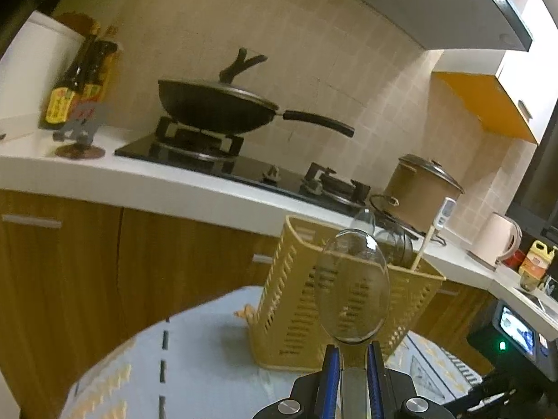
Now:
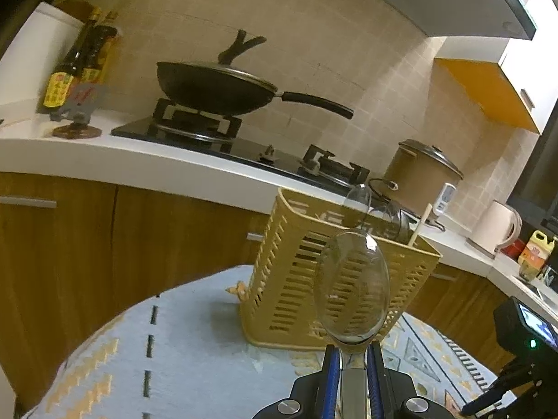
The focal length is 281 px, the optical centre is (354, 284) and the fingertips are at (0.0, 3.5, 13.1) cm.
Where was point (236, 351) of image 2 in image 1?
[247, 374]
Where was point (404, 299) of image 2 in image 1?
[408, 320]
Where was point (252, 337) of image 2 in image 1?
[262, 360]
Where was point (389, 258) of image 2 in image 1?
[393, 281]
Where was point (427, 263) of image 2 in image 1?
[431, 285]
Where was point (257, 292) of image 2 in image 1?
[267, 316]
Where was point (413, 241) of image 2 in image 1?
[417, 264]
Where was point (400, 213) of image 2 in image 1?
[403, 234]
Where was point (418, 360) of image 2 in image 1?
[423, 378]
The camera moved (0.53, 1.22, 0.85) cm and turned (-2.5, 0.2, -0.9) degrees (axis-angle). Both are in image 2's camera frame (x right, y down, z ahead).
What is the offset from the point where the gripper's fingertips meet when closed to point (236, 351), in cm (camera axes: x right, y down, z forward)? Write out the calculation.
Match in image 1: (247, 374)
Lens distortion: large, but it has little effect on this depth
With the camera's turn undone = (247, 374) rotated by (2.5, -0.2, 0.9) degrees = (246, 359)
Parallax in x = 246 − 236 = 10 px
Pixels from centre = 246 − 354 = -108 px
Depth = (focal length × move right − pixels from centre × move ahead) / parallax = (281 × 0.53 − (-108) × 0.85) / 10 = (148.93 − (-91.8)) / 10 = 240.73 / 10 = 24.1 cm
Right of the camera ≈ -11.0 cm
Down from the camera ≈ 6.3 cm
Offset = (right, down, depth) − fingertips = (-11.0, 6.3, 24.1) − (0.0, 3.5, 13.1) = (-11.0, 2.8, 11.0) cm
Between the fingers? no
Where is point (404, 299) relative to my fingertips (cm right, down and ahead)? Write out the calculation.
Match in image 1: (408, 320)
Lens distortion: small
With the camera's turn undone = (408, 320) rotated by (2.5, -0.2, 0.9) degrees = (406, 308)
Parallax in y = 308 − 299 = 9 px, too small to triangulate
Estimated depth ≈ 31.7 cm
Right of the camera = (x − centre x) × depth / focal length = (404 − 354) × 31.7 / 281 = 5.6 cm
Down from the camera = (y − centre y) × depth / focal length = (299 − 284) × 31.7 / 281 = 1.7 cm
Offset = (right, down, depth) − fingertips = (5.6, 1.7, 31.7) − (0.0, 3.5, 13.1) = (5.6, -1.8, 18.6) cm
Between the fingers? no
